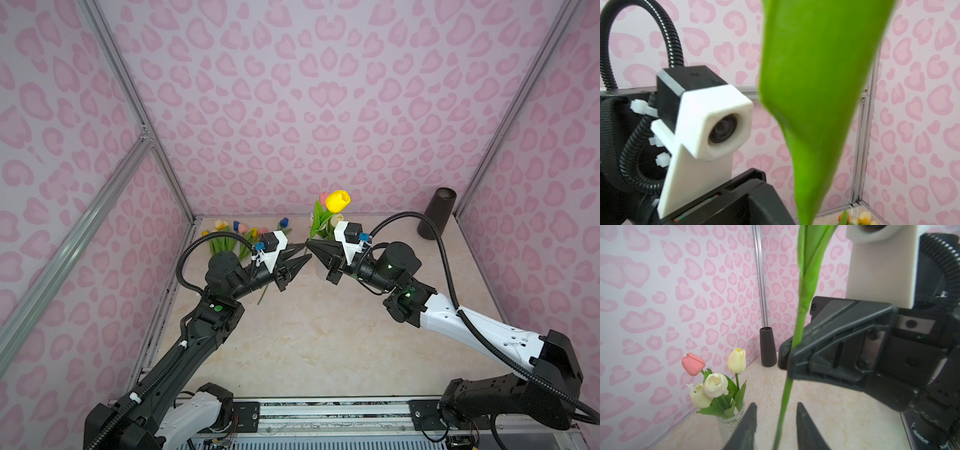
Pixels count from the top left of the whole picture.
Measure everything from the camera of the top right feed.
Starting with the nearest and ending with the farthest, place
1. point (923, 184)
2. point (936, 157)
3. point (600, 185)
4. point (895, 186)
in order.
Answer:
point (600, 185) < point (936, 157) < point (923, 184) < point (895, 186)

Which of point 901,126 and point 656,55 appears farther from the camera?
point 901,126

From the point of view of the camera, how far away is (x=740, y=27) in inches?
23.51

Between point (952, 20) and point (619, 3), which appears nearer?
point (619, 3)

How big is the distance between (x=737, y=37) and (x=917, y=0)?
19.61 inches

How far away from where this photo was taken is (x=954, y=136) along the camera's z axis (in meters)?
0.487

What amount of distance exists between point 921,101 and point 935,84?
0.057 m

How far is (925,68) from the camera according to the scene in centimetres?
55.8

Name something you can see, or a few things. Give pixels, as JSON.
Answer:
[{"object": "broad leaf", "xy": [816, 96]}]

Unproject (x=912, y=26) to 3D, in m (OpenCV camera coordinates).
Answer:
(0.376, -0.226, 0.594)

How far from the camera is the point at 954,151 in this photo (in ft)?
1.598

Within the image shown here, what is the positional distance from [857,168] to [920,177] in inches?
9.60

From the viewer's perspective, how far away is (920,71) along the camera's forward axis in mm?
569

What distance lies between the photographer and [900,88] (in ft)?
2.086

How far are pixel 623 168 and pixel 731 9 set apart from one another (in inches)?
19.66

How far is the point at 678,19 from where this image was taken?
554 millimetres

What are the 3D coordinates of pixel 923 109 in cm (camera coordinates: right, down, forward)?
(39.8, -0.7, 56.5)

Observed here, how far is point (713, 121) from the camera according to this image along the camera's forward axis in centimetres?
10.9
